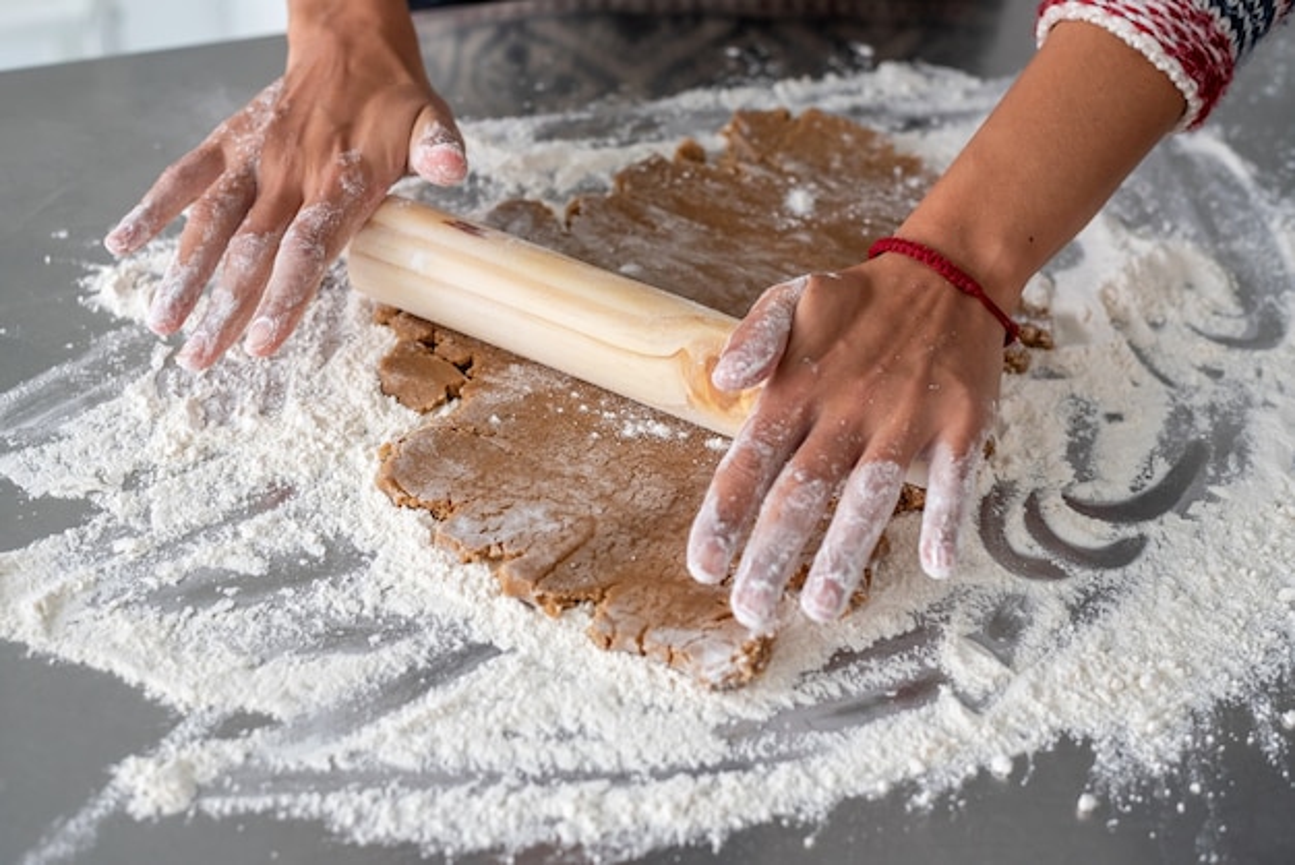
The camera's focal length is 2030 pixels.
If you stretched a string from the dough at 615,452 straight to the red string bracelet at 950,278, how long would it be in cm? Just the number.
=> 16.3
For my lab report, what is the width of the dough at 615,452 in cm? Just the number.
=> 25.0
What's the actual width across the wooden rolling pin at 551,309 in cm? Just the number.
=> 4.8
Determine the length of the red string bracelet at 950,278. [cm] Just the number.
=> 6.9
